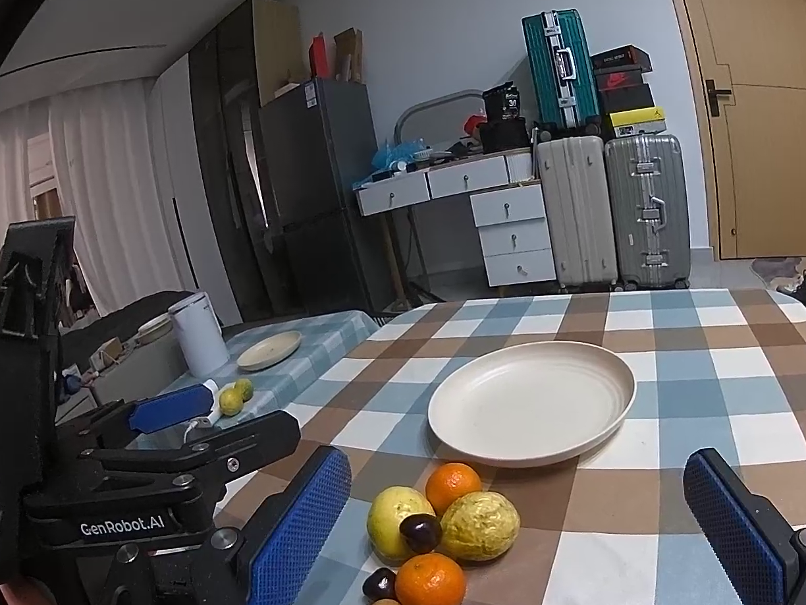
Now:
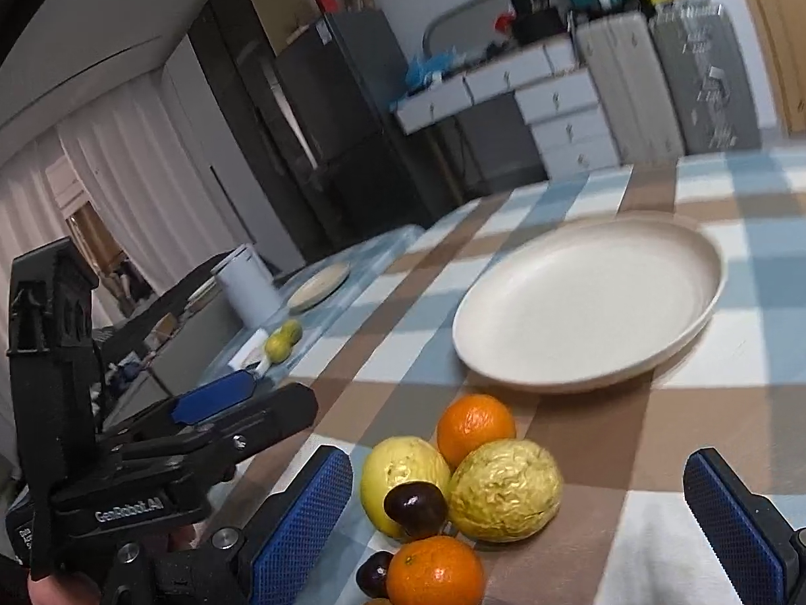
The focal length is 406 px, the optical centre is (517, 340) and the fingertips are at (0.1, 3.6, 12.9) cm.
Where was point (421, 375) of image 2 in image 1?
[395, 448]
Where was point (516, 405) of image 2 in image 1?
[477, 475]
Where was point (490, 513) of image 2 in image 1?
[476, 535]
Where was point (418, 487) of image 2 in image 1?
[424, 517]
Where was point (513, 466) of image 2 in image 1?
[491, 506]
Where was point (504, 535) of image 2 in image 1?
[481, 553]
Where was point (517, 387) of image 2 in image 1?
[480, 461]
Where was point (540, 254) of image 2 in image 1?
[497, 364]
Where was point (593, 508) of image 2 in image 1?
[538, 543]
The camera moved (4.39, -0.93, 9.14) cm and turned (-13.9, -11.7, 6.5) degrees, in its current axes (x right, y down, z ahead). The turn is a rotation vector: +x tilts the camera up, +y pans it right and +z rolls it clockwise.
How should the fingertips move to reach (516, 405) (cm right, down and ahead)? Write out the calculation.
Match in image 1: (477, 475)
Lens distortion: small
Corrected for the turn = (477, 475) rotated by (13.9, 11.7, -6.5) degrees = (570, 371)
Disparity in x = 570 - 516 = 54 px
Pixels from centre = 570 - 517 = 53 px
Depth = (focal length * move right - pixels from centre * move ahead) / disparity = (406 * 4.39 - 53 * 9.14) / 54 = (1782.34 - 484.42) / 54 = 1297.92 / 54 = 24.0 cm
Right of the camera = (x - centre x) * depth / focal length = (516 - 517) * 24.0 / 406 = -0.1 cm
Down from the camera = (y - centre y) * depth / focal length = (405 - 340) * 24.0 / 406 = 3.8 cm
Offset = (right, down, depth) - fingertips = (-0.1, 3.8, 24.0) - (0.1, 3.6, 12.9) = (-0.2, 0.2, 11.1) cm
If I closed now, would that point be between the fingertips? no
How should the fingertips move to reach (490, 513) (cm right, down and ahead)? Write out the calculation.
Match in image 1: (476, 535)
Lens distortion: too large to triangulate
Estimated depth ~ 15.0 cm
Right of the camera ~ -1.0 cm
Down from the camera ~ 6.8 cm
Offset = (right, down, depth) - fingertips = (-1.0, 6.8, 15.0) - (0.1, 3.6, 12.9) = (-1.1, 3.2, 2.1) cm
If I closed now, would that point be between the fingertips? no
